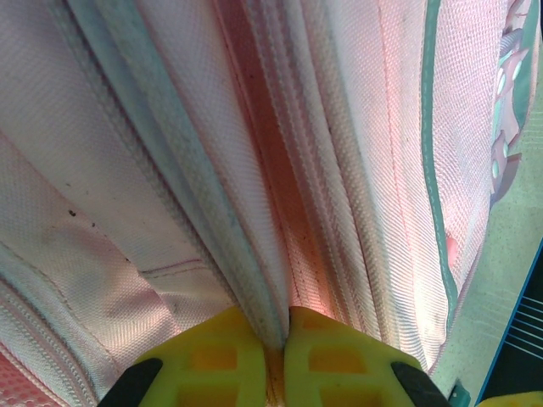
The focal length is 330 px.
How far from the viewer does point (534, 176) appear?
60.3 cm

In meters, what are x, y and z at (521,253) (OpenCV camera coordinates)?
(0.493, 0.100, 0.644)

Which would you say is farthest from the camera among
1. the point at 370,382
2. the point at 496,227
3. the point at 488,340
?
the point at 488,340

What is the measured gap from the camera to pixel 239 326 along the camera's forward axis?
0.076 meters

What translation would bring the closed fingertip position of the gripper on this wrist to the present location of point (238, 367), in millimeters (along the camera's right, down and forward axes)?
(-7, -4, -33)

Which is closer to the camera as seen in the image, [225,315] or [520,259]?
[225,315]

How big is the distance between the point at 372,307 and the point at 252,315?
0.139 ft

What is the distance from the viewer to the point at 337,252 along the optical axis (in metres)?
0.092

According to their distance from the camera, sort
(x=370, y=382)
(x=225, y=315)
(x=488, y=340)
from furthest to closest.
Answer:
(x=488, y=340) → (x=225, y=315) → (x=370, y=382)

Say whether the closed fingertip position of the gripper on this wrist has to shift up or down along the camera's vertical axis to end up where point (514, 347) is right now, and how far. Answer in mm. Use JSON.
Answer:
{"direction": "down", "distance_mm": 276}

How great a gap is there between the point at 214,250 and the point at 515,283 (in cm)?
79.1

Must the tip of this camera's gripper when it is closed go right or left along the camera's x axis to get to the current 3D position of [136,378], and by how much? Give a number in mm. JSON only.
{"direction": "left", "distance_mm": 25}

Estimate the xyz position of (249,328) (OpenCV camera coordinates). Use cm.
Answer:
(-0.5, 2.9, 7.5)

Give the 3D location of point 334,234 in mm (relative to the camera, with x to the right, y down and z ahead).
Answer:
(17, 9, 90)

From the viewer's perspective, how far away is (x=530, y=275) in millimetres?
746

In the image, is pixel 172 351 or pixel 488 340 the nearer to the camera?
pixel 172 351

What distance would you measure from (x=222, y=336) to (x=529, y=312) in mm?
891

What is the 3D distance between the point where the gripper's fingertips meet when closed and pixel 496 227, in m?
0.565

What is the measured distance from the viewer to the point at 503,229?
54.9 centimetres

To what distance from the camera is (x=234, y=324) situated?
77 millimetres

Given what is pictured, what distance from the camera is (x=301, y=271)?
9.5 centimetres

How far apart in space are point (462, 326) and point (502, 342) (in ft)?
0.924

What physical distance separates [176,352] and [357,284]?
0.053 meters

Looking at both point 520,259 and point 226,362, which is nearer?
point 226,362

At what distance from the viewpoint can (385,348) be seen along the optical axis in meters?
0.066

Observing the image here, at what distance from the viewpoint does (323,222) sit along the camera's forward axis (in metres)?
0.088

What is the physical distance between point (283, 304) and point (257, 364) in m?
0.018
